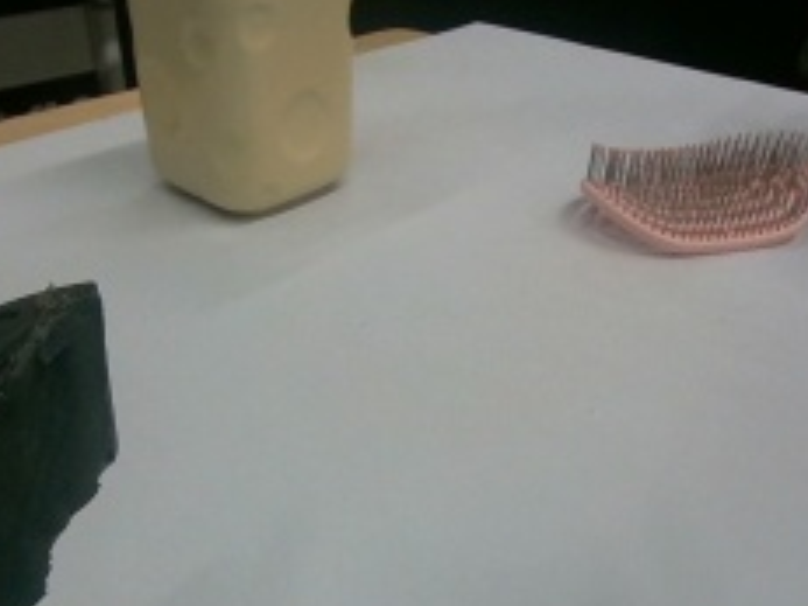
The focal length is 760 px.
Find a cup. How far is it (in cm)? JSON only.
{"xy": [239, 1], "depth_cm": 30.4}
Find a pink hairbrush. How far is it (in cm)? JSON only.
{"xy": [718, 194], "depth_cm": 37.7}
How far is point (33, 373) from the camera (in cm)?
7.2
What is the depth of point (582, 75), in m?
0.597
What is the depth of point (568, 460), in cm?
23.5
